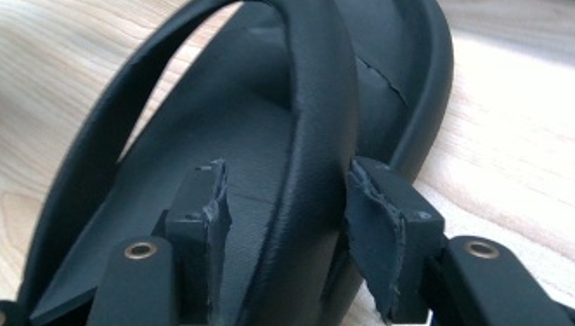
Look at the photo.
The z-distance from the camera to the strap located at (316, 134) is 91 millimeters.
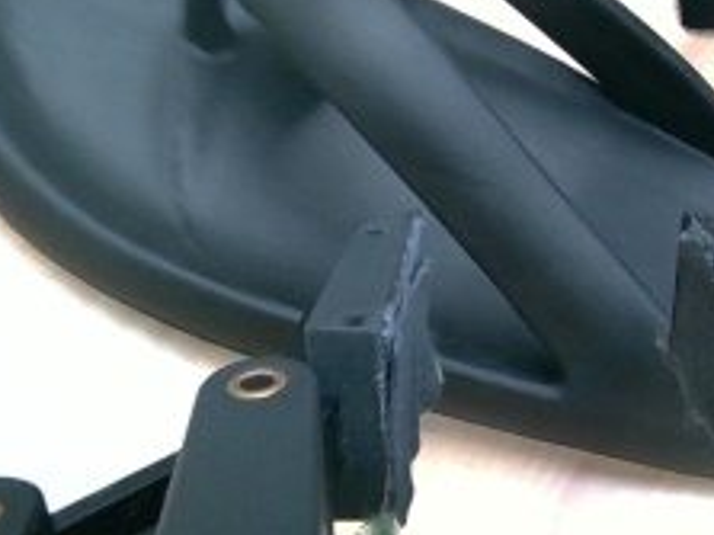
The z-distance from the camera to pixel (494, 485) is 171 millimeters.
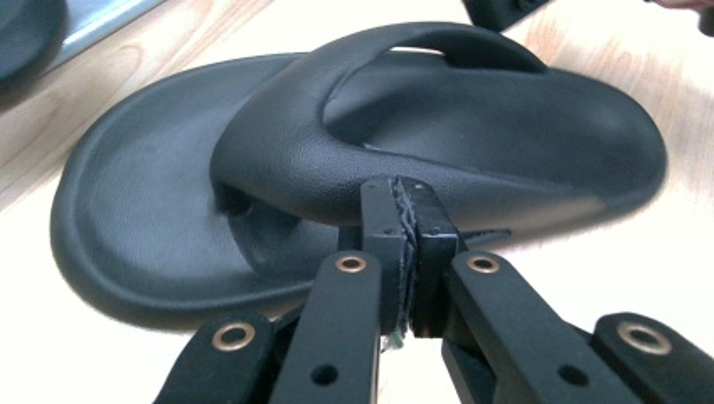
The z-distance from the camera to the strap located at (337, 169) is 101 millimeters.
